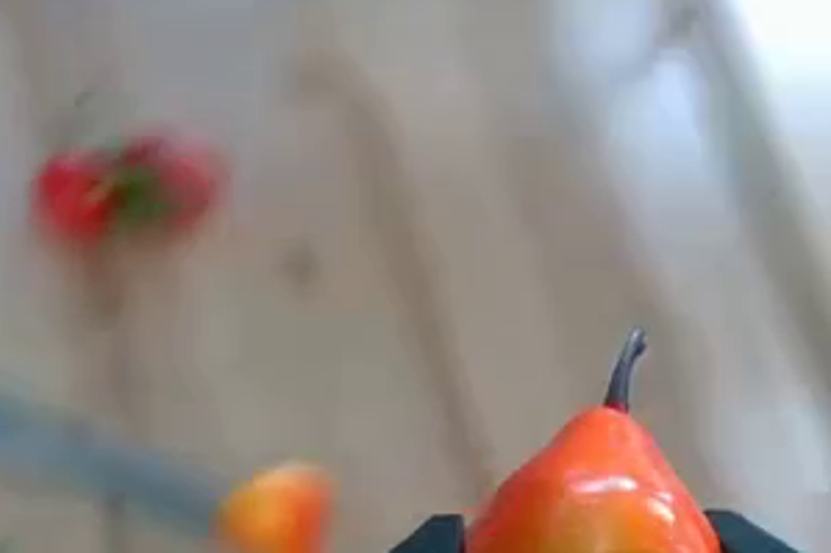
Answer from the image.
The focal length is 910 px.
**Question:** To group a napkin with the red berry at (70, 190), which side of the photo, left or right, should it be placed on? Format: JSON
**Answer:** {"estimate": "left"}

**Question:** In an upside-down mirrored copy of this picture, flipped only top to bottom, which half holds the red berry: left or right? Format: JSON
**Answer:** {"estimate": "left"}

